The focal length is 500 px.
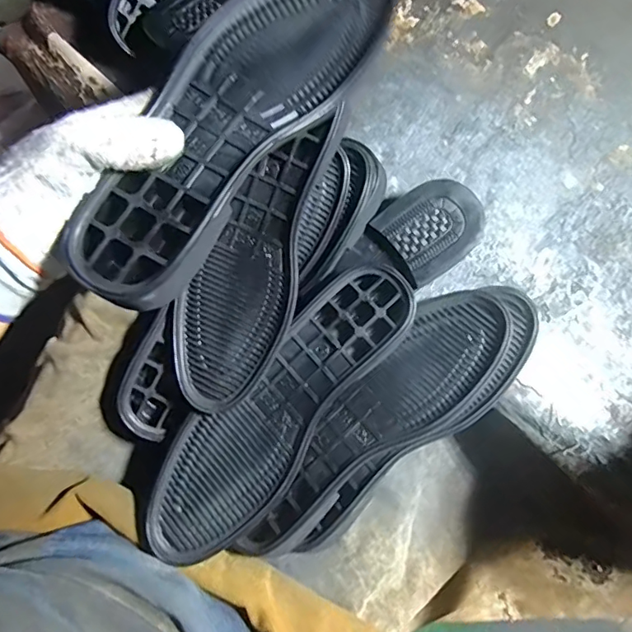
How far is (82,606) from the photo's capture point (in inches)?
11.68

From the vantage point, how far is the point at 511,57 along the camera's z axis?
21.23 inches

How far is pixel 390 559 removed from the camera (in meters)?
0.441

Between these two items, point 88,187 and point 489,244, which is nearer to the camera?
point 88,187

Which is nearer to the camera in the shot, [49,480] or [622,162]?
[49,480]

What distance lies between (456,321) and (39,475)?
379 millimetres

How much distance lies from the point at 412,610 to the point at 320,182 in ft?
1.220

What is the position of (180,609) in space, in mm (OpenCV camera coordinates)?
(-97, 207, 365)

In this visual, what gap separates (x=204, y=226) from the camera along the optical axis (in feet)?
0.928

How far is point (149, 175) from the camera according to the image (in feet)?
0.948

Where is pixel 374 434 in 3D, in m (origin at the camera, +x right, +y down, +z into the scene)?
(0.047, 0.097, 0.426)

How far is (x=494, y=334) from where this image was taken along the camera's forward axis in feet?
1.388

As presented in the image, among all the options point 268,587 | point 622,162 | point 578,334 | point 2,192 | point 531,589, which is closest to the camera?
point 2,192

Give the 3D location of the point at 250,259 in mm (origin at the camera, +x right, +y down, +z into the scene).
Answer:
(-56, -47, 413)

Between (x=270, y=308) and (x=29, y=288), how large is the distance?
181 mm

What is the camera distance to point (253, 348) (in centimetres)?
42.0

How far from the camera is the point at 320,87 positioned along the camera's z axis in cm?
31.9

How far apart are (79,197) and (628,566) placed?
23.47 inches

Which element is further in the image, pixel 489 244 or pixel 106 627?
pixel 489 244

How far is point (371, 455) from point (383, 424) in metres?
0.027

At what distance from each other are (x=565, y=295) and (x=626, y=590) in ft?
1.008

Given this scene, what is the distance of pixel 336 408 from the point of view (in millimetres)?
441

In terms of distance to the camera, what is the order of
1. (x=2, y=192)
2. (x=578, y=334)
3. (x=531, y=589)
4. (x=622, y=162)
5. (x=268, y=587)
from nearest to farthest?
(x=2, y=192) < (x=268, y=587) < (x=578, y=334) < (x=622, y=162) < (x=531, y=589)
